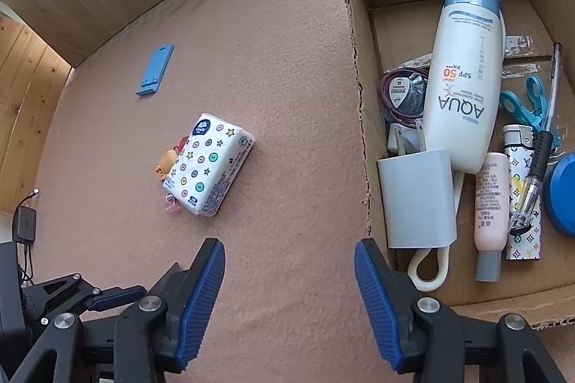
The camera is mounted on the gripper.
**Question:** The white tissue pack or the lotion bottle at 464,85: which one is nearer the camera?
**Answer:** The lotion bottle

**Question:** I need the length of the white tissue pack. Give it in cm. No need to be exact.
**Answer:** Around 8 centimetres

